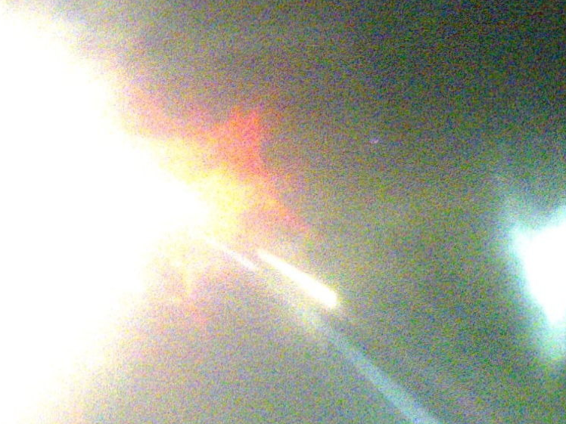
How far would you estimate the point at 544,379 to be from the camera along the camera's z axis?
14933mm

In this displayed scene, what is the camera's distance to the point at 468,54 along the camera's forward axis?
50.8 meters

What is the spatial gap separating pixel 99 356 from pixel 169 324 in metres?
0.70

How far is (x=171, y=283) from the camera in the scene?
23.6m

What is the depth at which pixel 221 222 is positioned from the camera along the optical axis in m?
23.7

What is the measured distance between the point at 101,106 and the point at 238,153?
132 cm

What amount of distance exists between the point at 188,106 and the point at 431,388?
8.07 meters

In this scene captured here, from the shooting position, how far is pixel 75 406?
48.6 feet

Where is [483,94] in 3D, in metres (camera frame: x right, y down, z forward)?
(3.46, -2.02, 44.96)

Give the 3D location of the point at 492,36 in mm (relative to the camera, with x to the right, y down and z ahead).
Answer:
(3649, -3039, 45247)

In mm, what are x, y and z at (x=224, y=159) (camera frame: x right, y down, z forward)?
(-535, -474, 23544)

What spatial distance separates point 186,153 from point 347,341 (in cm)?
449

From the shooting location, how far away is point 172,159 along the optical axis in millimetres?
23613

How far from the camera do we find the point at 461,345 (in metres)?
17.9

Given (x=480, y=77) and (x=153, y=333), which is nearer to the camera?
(x=153, y=333)

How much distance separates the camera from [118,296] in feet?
77.3

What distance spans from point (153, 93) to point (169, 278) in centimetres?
168

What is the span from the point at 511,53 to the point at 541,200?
29.6 meters

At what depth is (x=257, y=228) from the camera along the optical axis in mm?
23627
